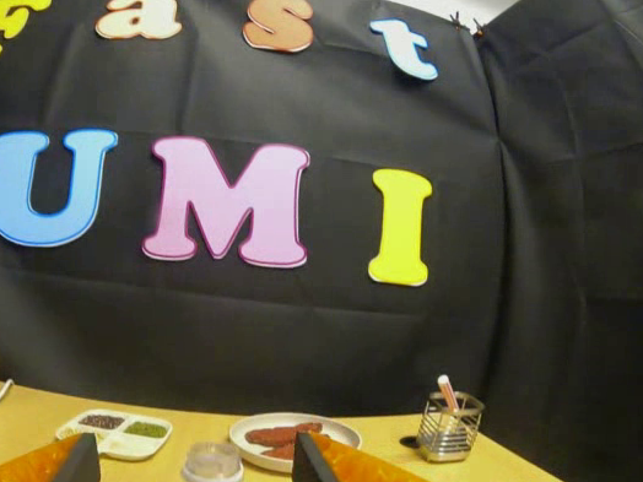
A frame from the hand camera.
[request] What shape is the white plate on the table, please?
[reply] Round
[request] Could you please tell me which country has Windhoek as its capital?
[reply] Namibia
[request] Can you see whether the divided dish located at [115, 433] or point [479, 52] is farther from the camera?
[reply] point [479, 52]
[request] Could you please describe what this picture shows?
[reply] A light wooden table holds a divided dish, a plate of reddish-brown items, a small clear container and a metal basket, in front of a black backdrop with large colourful letters, with orange gripper fingers at the bottom edge.
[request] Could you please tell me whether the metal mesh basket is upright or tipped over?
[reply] The metal basket is standing upright.
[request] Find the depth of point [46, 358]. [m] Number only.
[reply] 0.658
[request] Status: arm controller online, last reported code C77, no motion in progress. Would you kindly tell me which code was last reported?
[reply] C77
